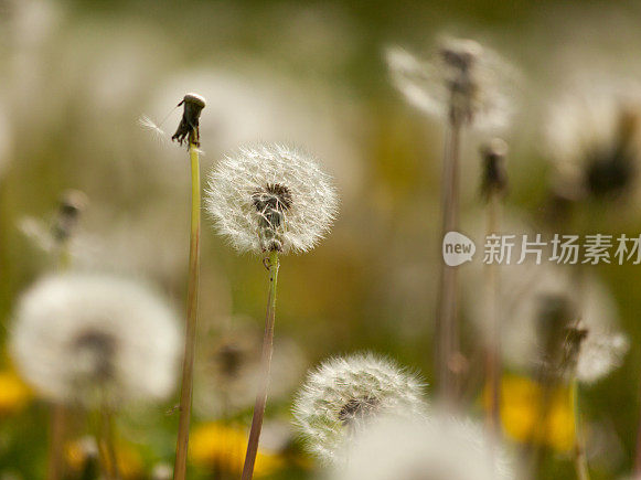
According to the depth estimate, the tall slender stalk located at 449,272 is 15.8 inches from the camera.
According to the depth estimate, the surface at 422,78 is 16.4 inches from the camera.
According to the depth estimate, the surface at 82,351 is 14.7 inches from the camera.
